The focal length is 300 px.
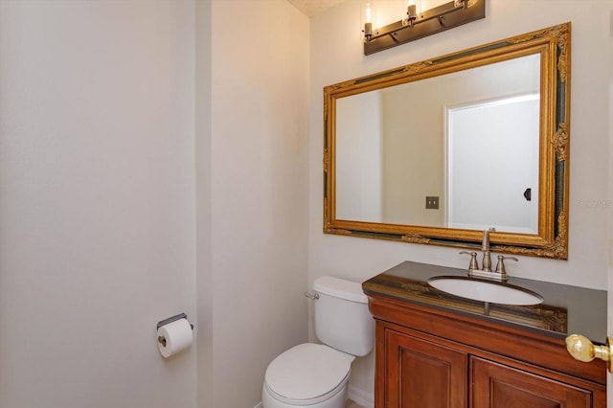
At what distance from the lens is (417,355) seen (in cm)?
117

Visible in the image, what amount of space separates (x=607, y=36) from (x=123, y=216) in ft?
6.79

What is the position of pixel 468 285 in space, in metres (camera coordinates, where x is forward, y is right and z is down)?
(1.37, 0.74, 0.37)

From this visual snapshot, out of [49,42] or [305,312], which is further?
[305,312]

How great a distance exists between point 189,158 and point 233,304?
78 centimetres

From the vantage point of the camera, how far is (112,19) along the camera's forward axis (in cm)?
122

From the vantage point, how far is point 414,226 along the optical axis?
64.6 inches

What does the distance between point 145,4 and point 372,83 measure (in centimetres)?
120

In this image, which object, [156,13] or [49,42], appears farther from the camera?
[156,13]

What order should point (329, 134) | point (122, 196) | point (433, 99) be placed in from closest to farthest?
point (122, 196) < point (433, 99) < point (329, 134)

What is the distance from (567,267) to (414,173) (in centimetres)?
77

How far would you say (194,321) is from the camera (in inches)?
60.9

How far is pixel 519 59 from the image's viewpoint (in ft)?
4.37

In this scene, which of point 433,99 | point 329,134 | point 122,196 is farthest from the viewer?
point 329,134

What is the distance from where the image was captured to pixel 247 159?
162 cm

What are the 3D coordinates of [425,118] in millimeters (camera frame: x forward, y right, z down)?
(1622, 644, -463)

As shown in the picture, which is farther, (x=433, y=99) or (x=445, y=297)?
(x=433, y=99)

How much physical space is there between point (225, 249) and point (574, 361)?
1.36m

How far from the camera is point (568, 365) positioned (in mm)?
870

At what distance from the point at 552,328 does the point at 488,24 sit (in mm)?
1325

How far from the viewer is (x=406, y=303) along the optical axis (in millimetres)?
1155

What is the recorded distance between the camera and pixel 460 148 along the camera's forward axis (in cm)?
152

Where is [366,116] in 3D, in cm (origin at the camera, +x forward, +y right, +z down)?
(183, 36, -53)
